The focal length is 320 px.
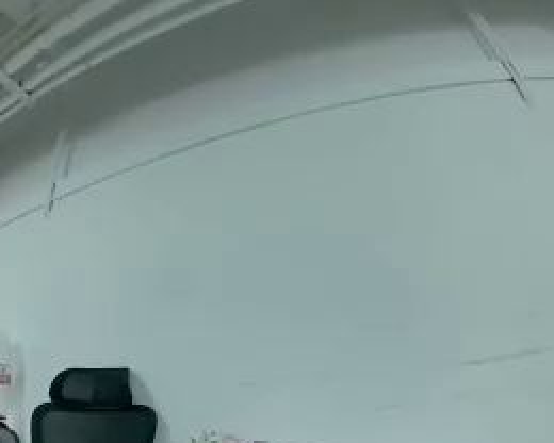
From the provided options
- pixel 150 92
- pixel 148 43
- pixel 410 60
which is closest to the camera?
pixel 410 60

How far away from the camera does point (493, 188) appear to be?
3.456 feet

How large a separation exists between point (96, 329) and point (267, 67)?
4.980 feet

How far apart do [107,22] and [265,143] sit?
3.692 feet

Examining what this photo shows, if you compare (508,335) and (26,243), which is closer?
(508,335)

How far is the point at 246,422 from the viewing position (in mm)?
906

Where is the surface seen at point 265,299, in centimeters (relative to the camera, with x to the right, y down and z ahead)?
(-4.0, 26.7, 109.0)

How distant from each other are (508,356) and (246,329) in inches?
33.47

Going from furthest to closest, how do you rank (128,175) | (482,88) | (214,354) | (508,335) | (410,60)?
(128,175), (410,60), (482,88), (214,354), (508,335)

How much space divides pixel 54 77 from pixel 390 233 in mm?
1986

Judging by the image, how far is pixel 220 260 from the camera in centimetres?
120.8

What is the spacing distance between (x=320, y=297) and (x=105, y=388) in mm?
862

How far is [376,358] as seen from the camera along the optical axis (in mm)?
905

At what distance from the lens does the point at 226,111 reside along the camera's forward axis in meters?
1.577

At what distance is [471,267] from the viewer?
95.6 cm

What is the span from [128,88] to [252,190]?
4.313 feet

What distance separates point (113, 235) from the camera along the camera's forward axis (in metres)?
1.436

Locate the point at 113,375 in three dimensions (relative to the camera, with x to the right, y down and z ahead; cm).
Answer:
(-61.3, 55.7, 101.9)

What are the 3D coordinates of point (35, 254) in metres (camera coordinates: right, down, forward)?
(-1.385, 0.134, 1.577)

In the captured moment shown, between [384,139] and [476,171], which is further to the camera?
[384,139]

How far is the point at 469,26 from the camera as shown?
146.3 centimetres

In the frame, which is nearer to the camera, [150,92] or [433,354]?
[433,354]

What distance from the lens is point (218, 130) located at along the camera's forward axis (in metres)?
1.524
